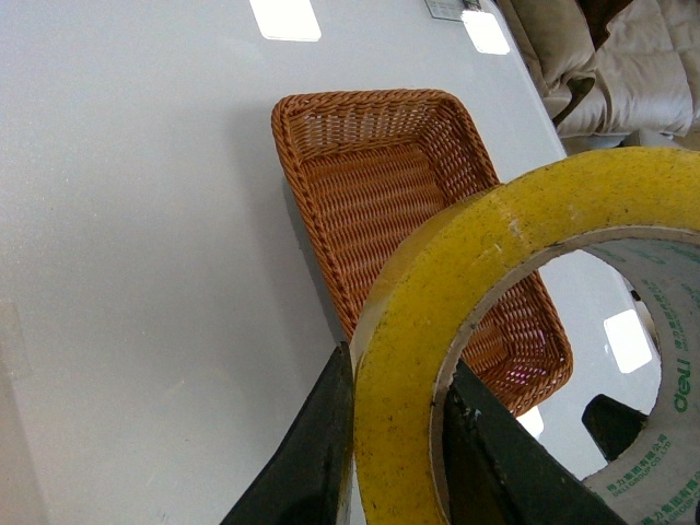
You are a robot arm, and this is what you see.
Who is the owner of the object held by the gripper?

The photo does not show who owns it.

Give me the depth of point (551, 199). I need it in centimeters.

8.3 centimeters.

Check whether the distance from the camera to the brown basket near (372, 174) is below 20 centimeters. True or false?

False.

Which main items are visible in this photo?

Tape roll, wicker basket, table, black gripper

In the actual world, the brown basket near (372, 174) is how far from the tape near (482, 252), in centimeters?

39.0 centimeters.

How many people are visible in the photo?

None

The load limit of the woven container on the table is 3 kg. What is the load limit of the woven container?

3 kg

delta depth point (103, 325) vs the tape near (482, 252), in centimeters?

24.4 centimeters.

